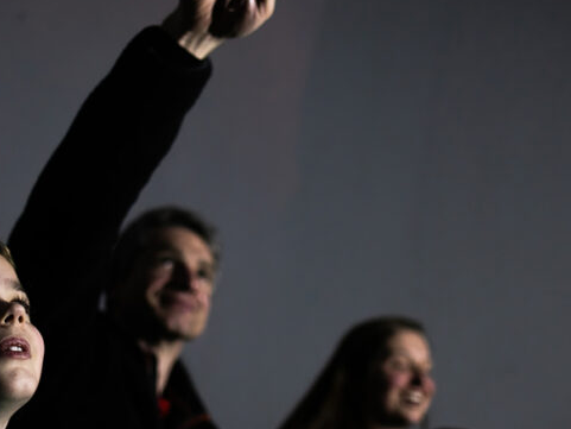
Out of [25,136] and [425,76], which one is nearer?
[25,136]

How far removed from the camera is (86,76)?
5.88 feet

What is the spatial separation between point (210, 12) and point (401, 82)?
1.46 m

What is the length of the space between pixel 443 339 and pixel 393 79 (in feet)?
2.48

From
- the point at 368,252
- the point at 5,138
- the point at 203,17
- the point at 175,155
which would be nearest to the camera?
the point at 203,17

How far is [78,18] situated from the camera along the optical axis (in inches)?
70.8

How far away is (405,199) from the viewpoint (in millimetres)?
2567

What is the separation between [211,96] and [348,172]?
510 mm

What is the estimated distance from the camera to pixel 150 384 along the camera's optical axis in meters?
1.44

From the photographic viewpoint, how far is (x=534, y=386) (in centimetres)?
266

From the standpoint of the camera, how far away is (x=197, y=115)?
2.10m

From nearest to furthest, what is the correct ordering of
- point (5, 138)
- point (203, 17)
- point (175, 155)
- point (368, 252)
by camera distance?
point (203, 17)
point (5, 138)
point (175, 155)
point (368, 252)

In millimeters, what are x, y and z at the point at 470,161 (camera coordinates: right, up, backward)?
(544, 156, -2666)

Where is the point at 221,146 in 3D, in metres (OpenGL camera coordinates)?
(-0.16, 0.16, -2.15)

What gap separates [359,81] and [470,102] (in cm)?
39

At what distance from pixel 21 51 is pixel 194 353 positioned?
83 centimetres

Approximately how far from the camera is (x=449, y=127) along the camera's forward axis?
264 centimetres

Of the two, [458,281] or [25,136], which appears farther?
[458,281]

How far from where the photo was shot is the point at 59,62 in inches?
69.2

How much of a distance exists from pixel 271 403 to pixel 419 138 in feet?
2.89

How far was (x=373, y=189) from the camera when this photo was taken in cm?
251

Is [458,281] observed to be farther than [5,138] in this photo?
Yes

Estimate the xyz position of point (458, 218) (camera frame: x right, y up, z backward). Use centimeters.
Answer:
(51, -1, -264)
